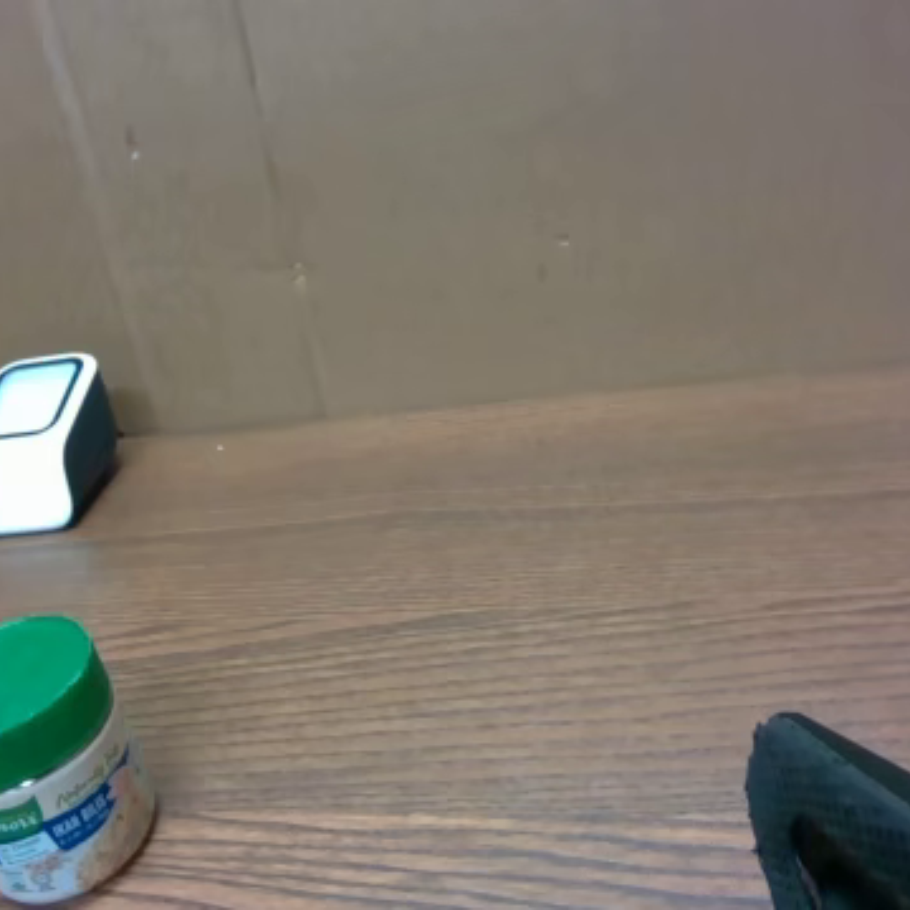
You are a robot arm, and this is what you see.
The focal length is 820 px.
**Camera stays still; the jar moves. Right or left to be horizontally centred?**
right

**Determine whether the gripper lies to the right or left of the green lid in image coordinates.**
right

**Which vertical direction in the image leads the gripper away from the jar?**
up

